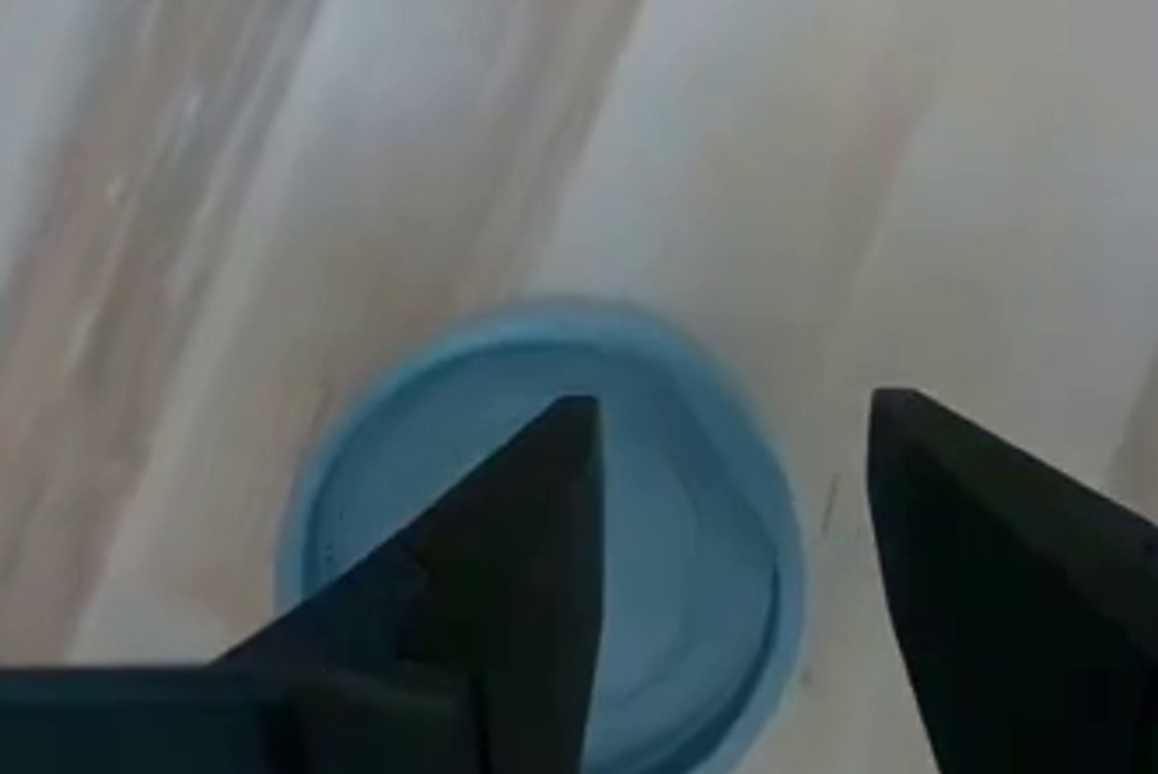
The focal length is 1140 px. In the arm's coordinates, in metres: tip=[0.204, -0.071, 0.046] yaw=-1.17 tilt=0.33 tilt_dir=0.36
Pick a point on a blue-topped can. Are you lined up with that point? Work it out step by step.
Blue-topped can: at (683, 534)
Going straight down, the gripper lands at: (685, 348)
Error right in the image ~ -0.001 m
Error up in the image ~ -0.028 m
Image right, in the arm's axes = (cos(yaw), sin(yaw)) = (cos(-1.17), sin(-1.17)) = (0.390, -0.921)
Image up, in the arm's axes = (-sin(yaw), cos(yaw)) = (0.921, 0.390)
Move = error right * image right + error up * image up = -0.001 * (0.390, -0.921) + (-0.028) * (0.921, 0.390) = (-0.026, -0.010) m
Target = tip + move = (0.204, -0.071) + (-0.026, -0.010) = (0.178, -0.081) m
Length of the move = sqrt((-0.026)**2 + (-0.010)**2) = 0.028 m
Lined up (within 0.02 m)? 0.028 >= 0.02, so no
